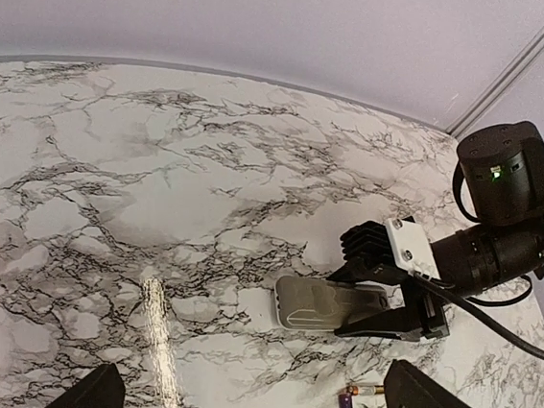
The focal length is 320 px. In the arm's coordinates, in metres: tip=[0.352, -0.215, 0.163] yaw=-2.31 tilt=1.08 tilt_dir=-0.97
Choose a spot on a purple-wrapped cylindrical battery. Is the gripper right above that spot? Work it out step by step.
Purple-wrapped cylindrical battery: at (345, 407)
Spot straight below the gripper: (174, 399)
Offset right in the picture ≈ 0.150 m
Offset up in the picture ≈ -0.008 m
Picture right, in the arm's axes = (cos(yaw), sin(yaw)) = (cos(-2.31), sin(-2.31)) = (-0.674, -0.739)
Picture up, in the arm's axes = (-sin(yaw), cos(yaw)) = (0.739, -0.674)
Move = offset right × picture right + offset up × picture up = 0.150 × (-0.674, -0.739) + (-0.008) × (0.739, -0.674) = (-0.107, -0.105) m
New position = tip + move = (0.352, -0.215) + (-0.107, -0.105) = (0.245, -0.320) m
Length of the move = √((-0.107)² + (-0.105)²) = 0.150 m
Lined up (within 0.02 m)? 0.150 ≥ 0.02, so no
